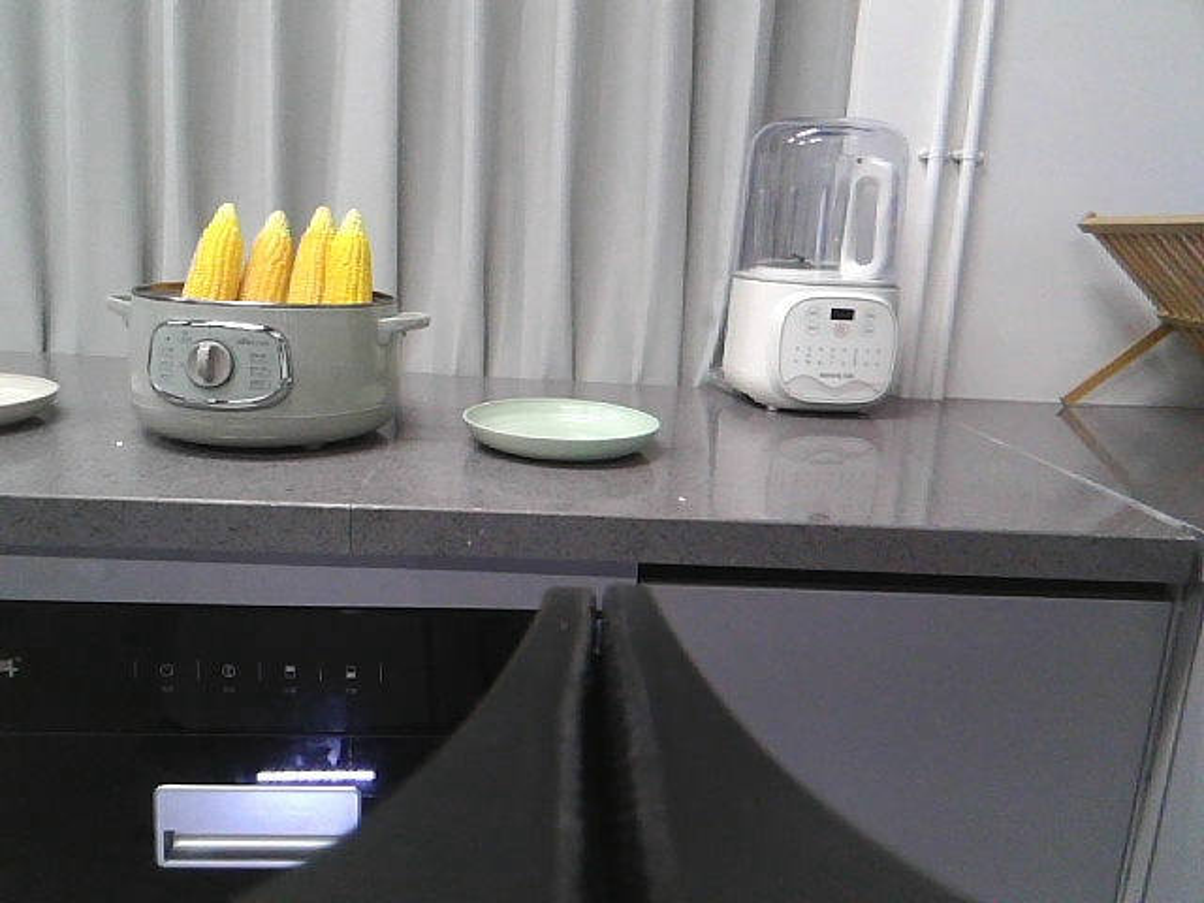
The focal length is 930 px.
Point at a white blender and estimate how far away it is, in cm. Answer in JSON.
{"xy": [813, 328], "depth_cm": 107.6}
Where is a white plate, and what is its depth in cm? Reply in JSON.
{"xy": [546, 441], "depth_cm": 82.4}
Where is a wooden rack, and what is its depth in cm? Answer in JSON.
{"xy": [1156, 249], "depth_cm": 121.3}
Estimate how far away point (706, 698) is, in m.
0.082
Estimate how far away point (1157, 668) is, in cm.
79.5
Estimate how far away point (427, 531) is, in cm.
69.3
